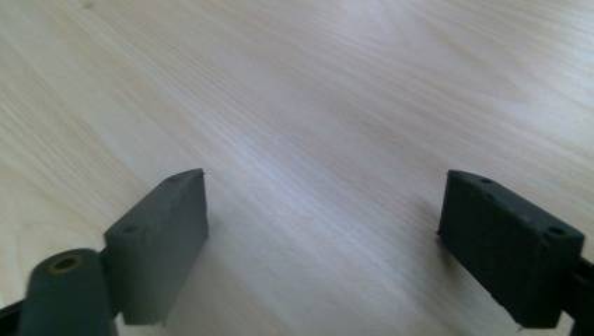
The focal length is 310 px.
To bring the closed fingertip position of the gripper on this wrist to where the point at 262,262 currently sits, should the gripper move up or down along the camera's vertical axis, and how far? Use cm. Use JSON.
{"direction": "down", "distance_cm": 2.4}

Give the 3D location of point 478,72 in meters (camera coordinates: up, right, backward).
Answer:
(0.045, 0.086, -0.143)

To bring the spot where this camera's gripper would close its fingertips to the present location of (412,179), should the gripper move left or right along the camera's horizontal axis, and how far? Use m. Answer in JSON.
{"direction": "right", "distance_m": 0.035}

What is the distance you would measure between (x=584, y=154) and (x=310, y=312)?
0.410 feet

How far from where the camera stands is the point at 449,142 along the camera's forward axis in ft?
0.41

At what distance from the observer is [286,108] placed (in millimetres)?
132

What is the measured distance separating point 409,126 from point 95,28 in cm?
16.3

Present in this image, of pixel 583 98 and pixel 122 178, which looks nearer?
pixel 122 178

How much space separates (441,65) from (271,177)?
0.329 ft

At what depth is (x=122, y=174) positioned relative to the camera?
0.11 meters

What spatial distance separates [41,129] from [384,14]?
172mm

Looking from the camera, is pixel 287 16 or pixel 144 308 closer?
pixel 144 308

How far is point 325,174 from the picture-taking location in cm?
11.6

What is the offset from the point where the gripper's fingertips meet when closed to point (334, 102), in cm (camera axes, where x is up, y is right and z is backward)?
(3.5, 0.8, -2.2)

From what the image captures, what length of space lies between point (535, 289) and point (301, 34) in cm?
14.2

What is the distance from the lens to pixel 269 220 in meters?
0.11

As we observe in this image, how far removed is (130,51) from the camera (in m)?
0.15

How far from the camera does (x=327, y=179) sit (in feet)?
0.38

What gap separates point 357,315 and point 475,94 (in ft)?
0.36

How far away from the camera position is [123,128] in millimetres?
125

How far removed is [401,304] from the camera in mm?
93

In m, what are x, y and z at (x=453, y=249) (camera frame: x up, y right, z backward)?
(-0.026, 0.050, -0.097)

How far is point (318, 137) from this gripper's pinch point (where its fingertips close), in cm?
2.2

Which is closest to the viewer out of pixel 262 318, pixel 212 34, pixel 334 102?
pixel 262 318

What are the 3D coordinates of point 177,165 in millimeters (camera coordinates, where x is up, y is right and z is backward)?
(1, -46, -117)

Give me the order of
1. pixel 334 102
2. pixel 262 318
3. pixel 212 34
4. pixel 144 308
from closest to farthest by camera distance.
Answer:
1. pixel 144 308
2. pixel 262 318
3. pixel 334 102
4. pixel 212 34
